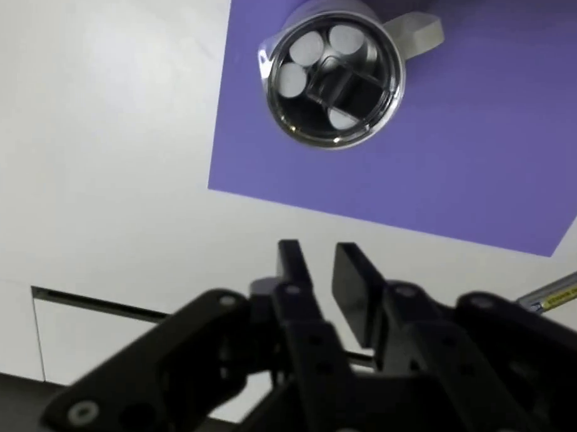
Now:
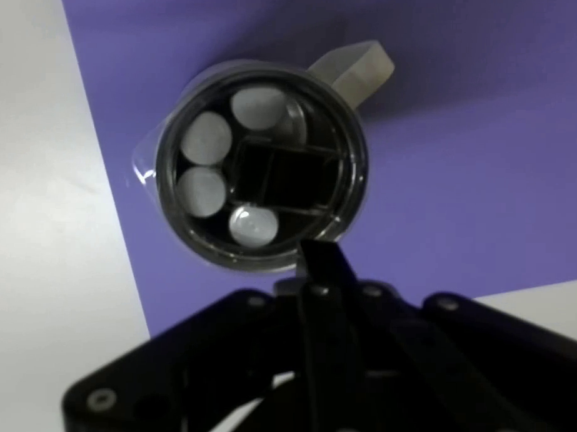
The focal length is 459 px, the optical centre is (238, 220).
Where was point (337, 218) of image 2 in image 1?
[367, 128]
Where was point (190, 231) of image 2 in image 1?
[276, 103]
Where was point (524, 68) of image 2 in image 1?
[553, 75]
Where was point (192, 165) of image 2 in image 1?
[291, 61]
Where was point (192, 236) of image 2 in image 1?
[275, 107]
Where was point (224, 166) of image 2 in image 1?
[310, 70]
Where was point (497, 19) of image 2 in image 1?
[548, 30]
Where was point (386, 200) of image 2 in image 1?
[411, 137]
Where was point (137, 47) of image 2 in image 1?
out of view
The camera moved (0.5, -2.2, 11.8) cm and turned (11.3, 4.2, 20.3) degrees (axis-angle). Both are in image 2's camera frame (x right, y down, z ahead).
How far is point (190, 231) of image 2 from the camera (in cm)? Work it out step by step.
In image 1: (276, 103)
Lens distortion: small
With the camera's turn undone = (276, 103) rotated by (-11.3, -4.2, -20.3) degrees = (216, 194)
Disparity in y = 194 - 231 = -37 px
Pixels from centre = 194 - 220 = -26 px
Depth = (focal length · move down - pixels from centre · move ahead) / disparity = (459 · (-2.2) - (-26) · 11.8) / (-37) = (-1009.8 - (-306.8)) / (-37) = -703 / (-37) = 19.0 cm
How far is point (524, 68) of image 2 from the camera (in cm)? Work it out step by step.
In image 1: (553, 75)
Lens distortion: small
With the camera's turn undone = (553, 75) rotated by (-11.3, -4.2, -20.3) degrees = (443, 88)
Disparity in x = 443 - 524 = -81 px
Pixels from centre = 443 - 238 = 205 px
Depth = (focal length · move right - pixels from centre · move ahead) / disparity = (459 · 0.5 - 205 · 11.8) / (-81) = (229.5 - 2419) / (-81) = -2189.5 / (-81) = 27.0 cm
